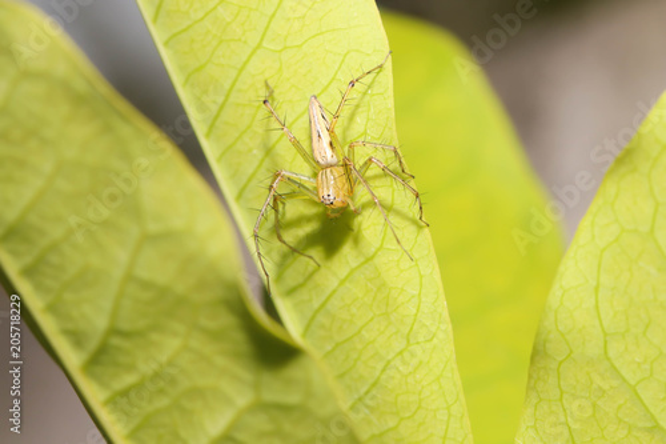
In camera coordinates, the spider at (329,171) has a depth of 6.8 centimeters.
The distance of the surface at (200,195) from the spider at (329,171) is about 2.5 centimeters.
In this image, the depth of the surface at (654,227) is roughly 4.6 centimeters.
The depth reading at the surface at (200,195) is 4.3 centimeters.
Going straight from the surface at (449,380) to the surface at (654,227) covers 1.3 centimeters.
